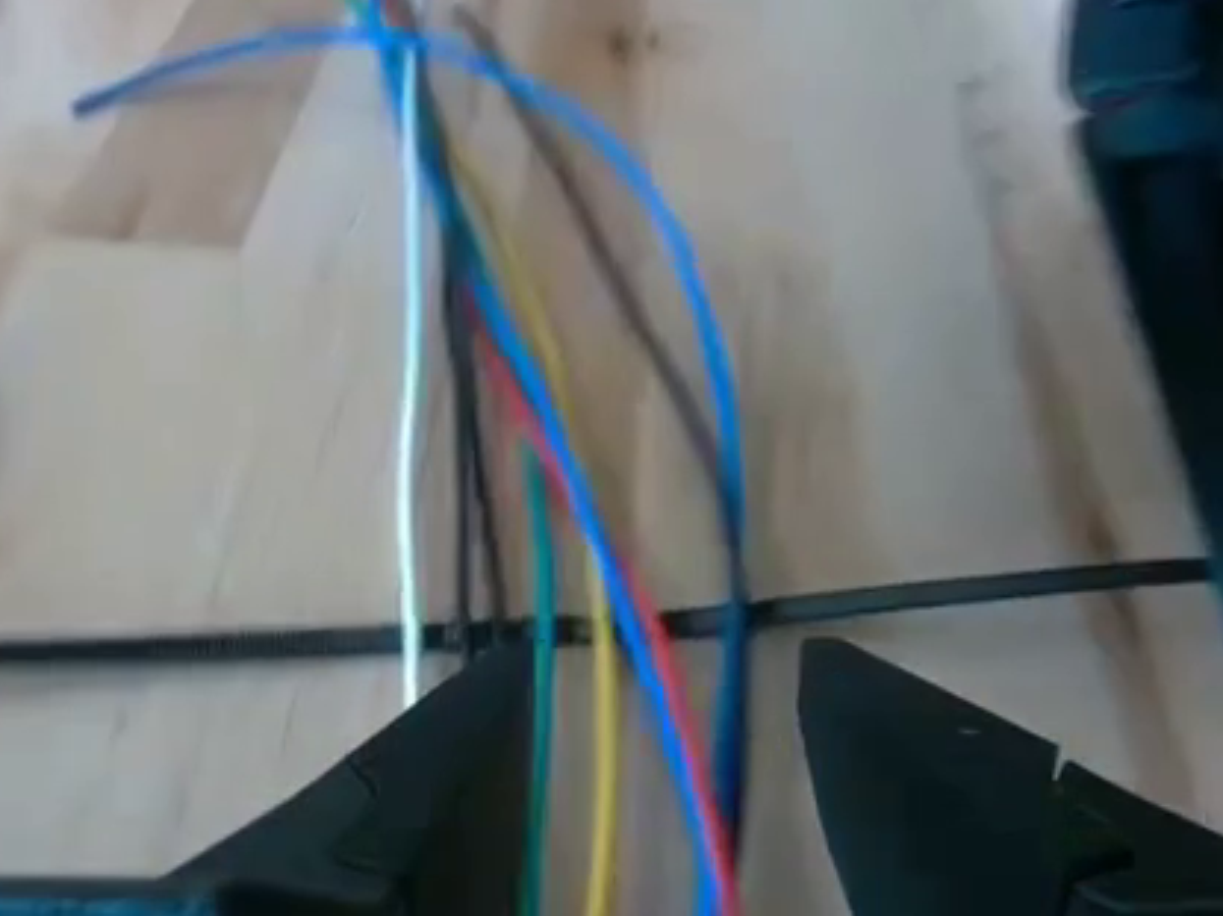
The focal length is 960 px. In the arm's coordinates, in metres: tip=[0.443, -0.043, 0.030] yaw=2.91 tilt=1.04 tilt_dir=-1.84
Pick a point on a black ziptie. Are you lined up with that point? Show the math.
Black ziptie: pixel (72, 643)
Where the gripper would land if lowered straight down: (630, 813)
Error right in the picture ~ -0.088 m
Error up in the picture ~ 0.025 m
Picture right, in the arm's axes = (cos(yaw), sin(yaw)) = (cos(2.91), sin(2.91)) = (-0.973, 0.230)
Picture up, in the arm's axes = (-sin(yaw), cos(yaw)) = (-0.230, -0.973)
Move = error right * picture right + error up * picture up = -0.088 * (-0.973, 0.230) + 0.025 * (-0.230, -0.973) = (0.080, -0.045) m
Target = tip + move = (0.443, -0.043) + (0.080, -0.045) = (0.523, -0.088) m
Distance to move = sqrt(0.080**2 + (-0.045)**2) = 0.092 m
Lined up (within 0.02 m)? 0.092 >= 0.02, so no
